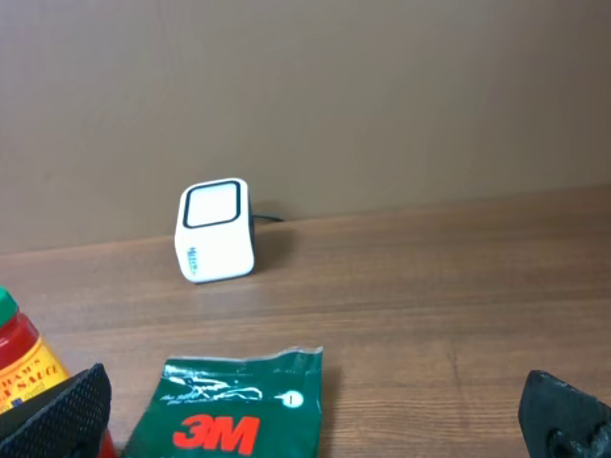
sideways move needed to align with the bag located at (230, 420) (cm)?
6.1 centimeters left
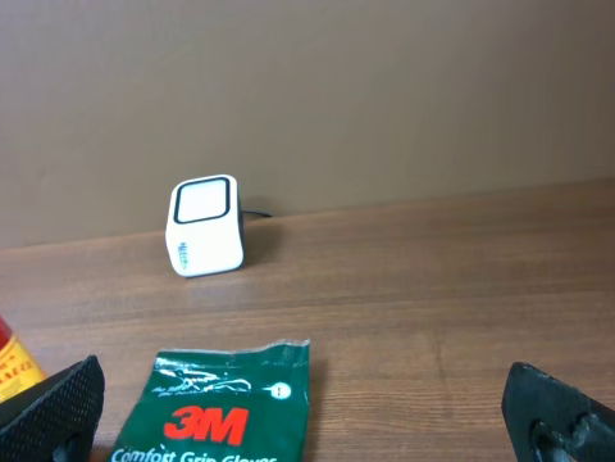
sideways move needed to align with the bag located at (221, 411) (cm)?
6.1 centimeters left
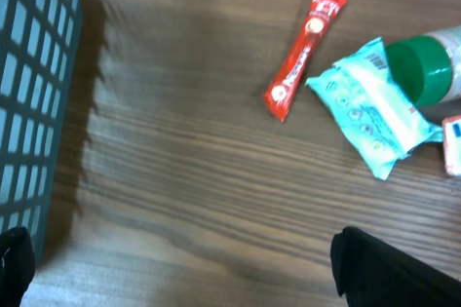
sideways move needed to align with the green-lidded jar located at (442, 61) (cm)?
21.8 centimeters right
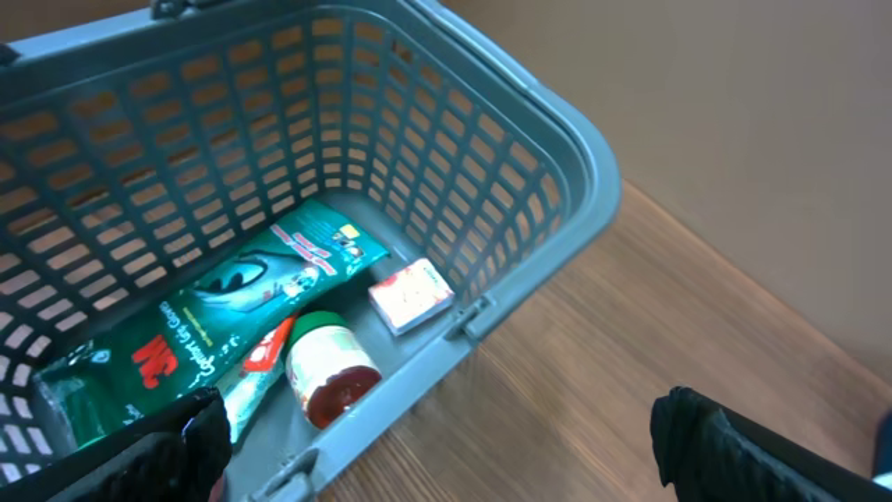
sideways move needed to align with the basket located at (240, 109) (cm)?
17.2 centimeters left
